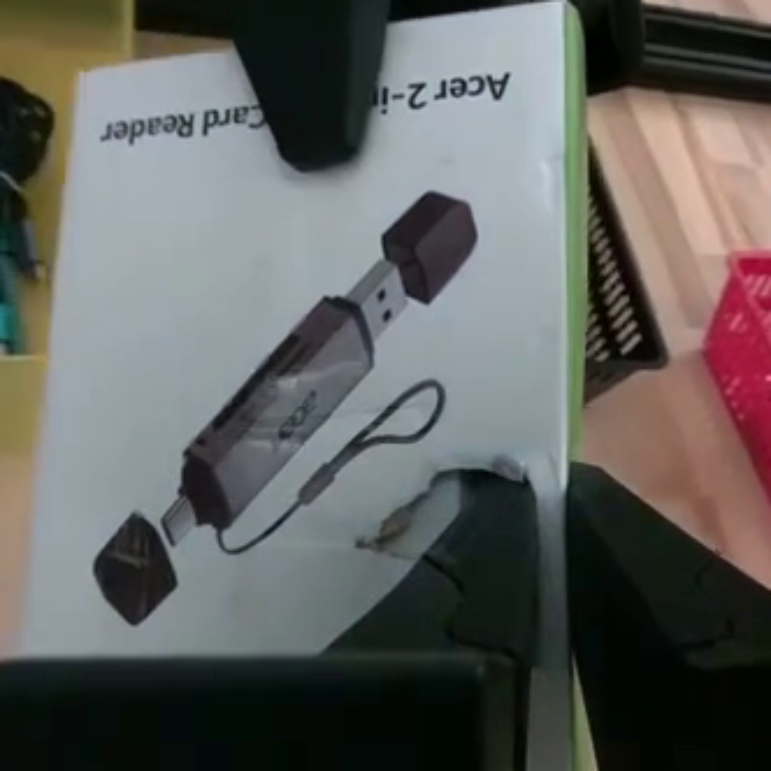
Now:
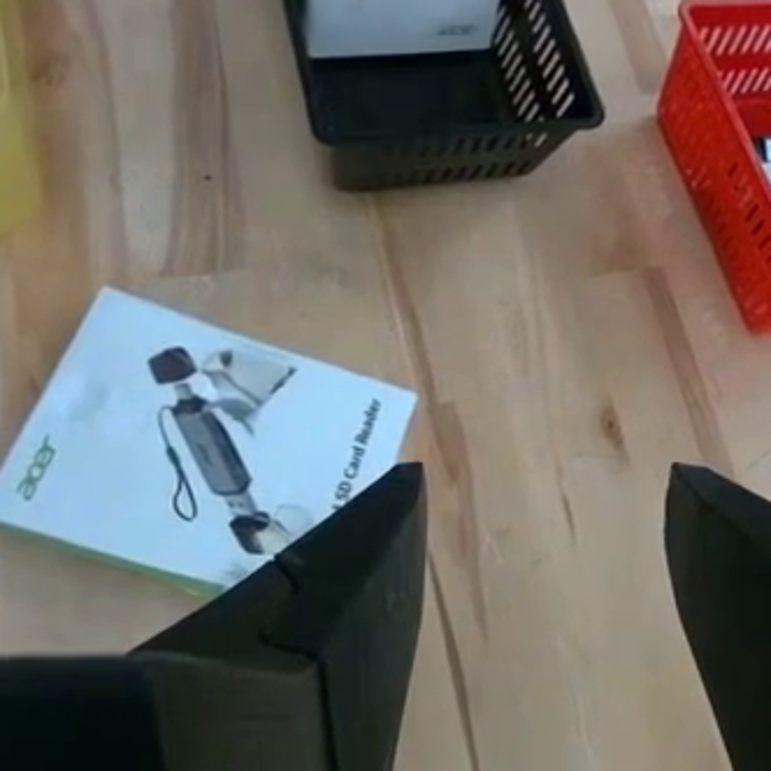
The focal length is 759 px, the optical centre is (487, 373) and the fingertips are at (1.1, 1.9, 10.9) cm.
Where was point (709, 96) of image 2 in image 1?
[757, 338]
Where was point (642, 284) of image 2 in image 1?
[694, 516]
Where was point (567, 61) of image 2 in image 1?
[636, 307]
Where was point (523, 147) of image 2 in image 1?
[588, 382]
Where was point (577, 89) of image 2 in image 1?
[644, 333]
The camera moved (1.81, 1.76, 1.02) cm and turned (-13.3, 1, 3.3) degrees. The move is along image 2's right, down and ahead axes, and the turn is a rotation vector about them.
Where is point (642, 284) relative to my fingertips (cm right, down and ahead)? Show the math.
Match in image 1: (694, 516)
Lens distortion: small
Without the rotation = (694, 516) rotated by (13.3, -1, -3.3) degrees = (680, 326)
Shift in y = 326 - 284 = 42 px
Pixels from centre = 326 - 373 = -47 px
Depth = (focal length * move down - pixels from centre * move ahead) / shift = (759 * 1.76 - (-47) * 1.02) / 42 = (1335.84 - (-47.94)) / 42 = 1383.78 / 42 = 32.9 cm
Right of the camera = (x - centre x) * depth / focal length = (642 - 487) * 32.9 / 759 = 6.7 cm
Down from the camera = (y - centre y) * depth / focal length = (284 - 373) * 32.9 / 759 = -3.9 cm
Offset = (right, down, depth) - fingertips = (6.7, -3.9, 32.9) - (1.1, 1.9, 10.9) = (5.6, -5.8, 22.0) cm
Between the fingers? no
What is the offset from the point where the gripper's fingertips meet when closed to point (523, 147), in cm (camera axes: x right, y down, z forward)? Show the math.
Match in image 1: (588, 382)
Lens distortion: small
Without the rotation = (588, 382) rotated by (13.3, -1, -3.3) degrees = (572, 198)
Shift in y = 198 - 147 = 51 px
Pixels from centre = 198 - 373 = -175 px
Depth = (focal length * move down - pixels from centre * move ahead) / shift = (759 * 1.76 - (-175) * 1.02) / 51 = (1335.84 - (-178.5)) / 51 = 1514.34 / 51 = 29.7 cm
Right of the camera = (x - centre x) * depth / focal length = (523 - 487) * 29.7 / 759 = 1.4 cm
Down from the camera = (y - centre y) * depth / focal length = (147 - 373) * 29.7 / 759 = -8.8 cm
Offset = (right, down, depth) - fingertips = (1.4, -8.8, 29.7) - (1.1, 1.9, 10.9) = (0.3, -10.7, 18.8) cm
Between the fingers? no
